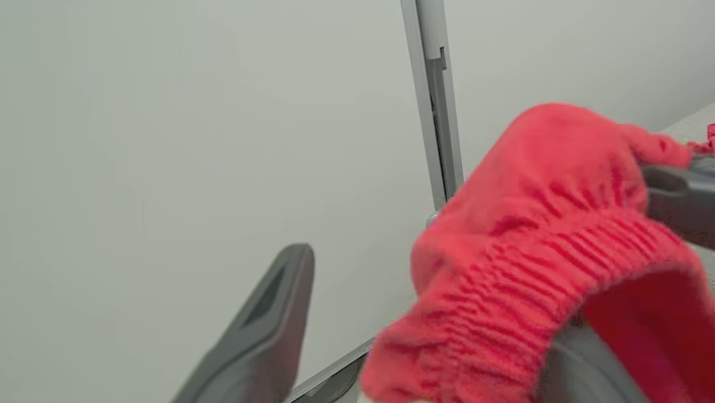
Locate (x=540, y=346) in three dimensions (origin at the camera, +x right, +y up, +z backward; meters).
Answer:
(0.029, -0.023, -0.073)

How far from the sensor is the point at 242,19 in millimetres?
610

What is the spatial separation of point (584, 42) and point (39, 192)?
0.907 meters

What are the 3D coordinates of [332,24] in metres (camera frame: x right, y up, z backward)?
(-0.030, 0.231, -0.667)

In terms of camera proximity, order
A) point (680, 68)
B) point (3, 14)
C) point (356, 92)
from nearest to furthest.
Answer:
point (3, 14)
point (356, 92)
point (680, 68)

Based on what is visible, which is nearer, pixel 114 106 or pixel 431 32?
pixel 114 106

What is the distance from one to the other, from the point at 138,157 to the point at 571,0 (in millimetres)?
768

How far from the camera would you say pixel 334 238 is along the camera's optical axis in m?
0.746

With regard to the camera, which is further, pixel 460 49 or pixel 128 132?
pixel 460 49

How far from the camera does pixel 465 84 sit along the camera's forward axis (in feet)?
2.642

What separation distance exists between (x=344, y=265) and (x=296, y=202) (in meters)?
0.131

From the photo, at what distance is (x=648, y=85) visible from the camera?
107.4 cm

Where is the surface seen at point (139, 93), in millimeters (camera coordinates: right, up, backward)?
(-234, 117, -575)

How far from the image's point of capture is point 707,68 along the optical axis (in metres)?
1.196

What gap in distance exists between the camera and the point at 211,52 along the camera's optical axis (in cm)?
60.1

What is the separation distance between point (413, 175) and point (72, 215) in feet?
1.510

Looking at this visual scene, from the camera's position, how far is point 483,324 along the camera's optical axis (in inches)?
3.06

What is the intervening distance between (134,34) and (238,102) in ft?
0.422

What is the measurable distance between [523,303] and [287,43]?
24.23 inches

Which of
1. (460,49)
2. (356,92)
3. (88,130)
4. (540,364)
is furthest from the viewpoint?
(460,49)

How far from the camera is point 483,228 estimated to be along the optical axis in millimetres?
93

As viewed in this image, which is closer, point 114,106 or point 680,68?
point 114,106

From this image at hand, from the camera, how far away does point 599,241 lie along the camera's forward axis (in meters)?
0.082
